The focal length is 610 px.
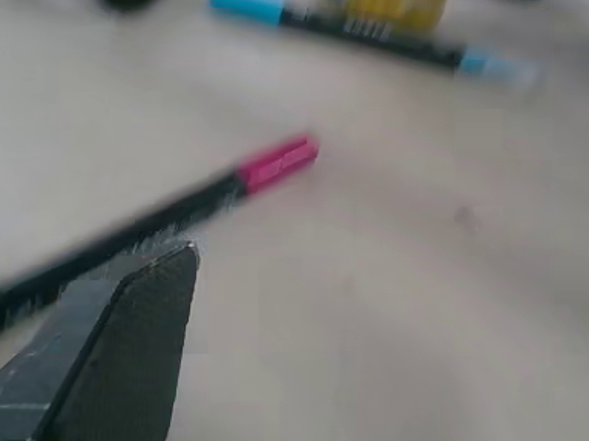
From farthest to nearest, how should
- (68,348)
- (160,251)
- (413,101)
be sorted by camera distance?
(413,101)
(160,251)
(68,348)

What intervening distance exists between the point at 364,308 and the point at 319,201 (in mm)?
44

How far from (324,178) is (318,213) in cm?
1.7

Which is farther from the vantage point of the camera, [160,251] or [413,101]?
[413,101]

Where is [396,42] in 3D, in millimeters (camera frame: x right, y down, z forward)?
(46, -80, 267)

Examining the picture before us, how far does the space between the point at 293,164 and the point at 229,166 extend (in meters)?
0.021

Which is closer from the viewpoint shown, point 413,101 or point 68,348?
point 68,348

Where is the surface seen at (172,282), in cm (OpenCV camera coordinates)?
(-1.8, 0.9, 9.1)

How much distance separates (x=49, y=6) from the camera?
0.844ft

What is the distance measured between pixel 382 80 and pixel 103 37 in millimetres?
113

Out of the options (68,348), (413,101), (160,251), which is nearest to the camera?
(68,348)

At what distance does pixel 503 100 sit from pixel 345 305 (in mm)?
137

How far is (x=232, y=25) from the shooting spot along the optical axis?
0.268 meters

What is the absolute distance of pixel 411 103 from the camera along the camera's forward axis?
244mm

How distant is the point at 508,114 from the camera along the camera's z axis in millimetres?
247

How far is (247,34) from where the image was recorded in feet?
0.868

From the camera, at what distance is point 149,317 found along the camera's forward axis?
0.081 m

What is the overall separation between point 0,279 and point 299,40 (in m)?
0.162

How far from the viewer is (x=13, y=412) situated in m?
0.060

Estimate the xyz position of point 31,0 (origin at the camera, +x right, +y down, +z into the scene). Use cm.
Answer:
(-10.6, -9.0, 25.8)

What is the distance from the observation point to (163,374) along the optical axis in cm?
8.5

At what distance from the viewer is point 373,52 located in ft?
0.880
